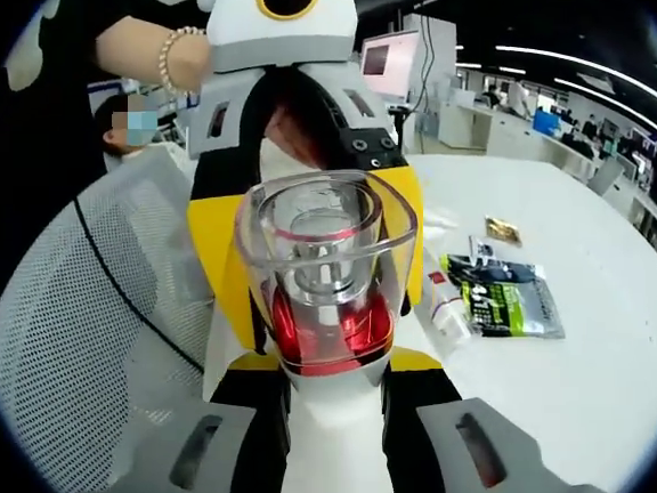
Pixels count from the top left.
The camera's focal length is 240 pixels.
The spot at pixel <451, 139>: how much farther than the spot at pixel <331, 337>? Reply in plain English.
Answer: The gap is 2991 millimetres.
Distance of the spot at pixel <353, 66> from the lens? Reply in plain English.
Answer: It's 113 millimetres away.
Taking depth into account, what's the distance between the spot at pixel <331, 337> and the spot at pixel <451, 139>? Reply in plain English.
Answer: Estimated: 3870 millimetres.
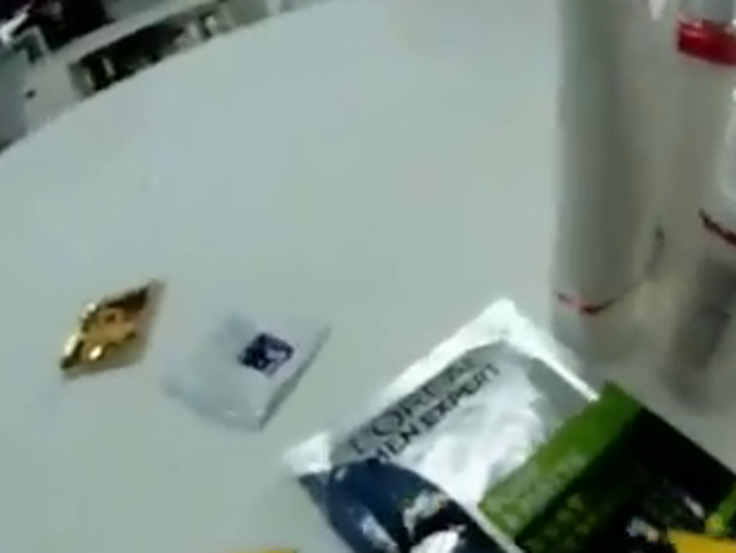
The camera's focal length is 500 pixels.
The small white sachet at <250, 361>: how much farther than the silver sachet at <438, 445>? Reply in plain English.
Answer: The gap is 54 millimetres.
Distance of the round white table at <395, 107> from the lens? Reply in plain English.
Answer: It's 424 millimetres away.
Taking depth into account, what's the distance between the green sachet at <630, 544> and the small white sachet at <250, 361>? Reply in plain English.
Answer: Estimated: 178 millimetres.
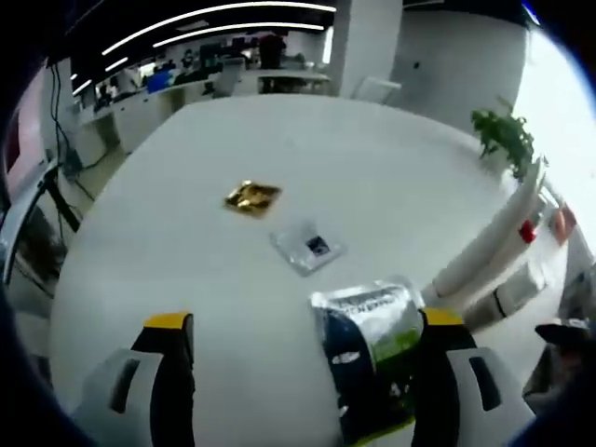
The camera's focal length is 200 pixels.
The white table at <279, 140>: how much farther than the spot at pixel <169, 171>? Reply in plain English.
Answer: The gap is 95 millimetres.
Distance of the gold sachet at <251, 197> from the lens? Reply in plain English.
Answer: It's 268 millimetres away.
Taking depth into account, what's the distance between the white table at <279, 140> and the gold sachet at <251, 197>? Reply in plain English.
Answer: Estimated: 200 millimetres.
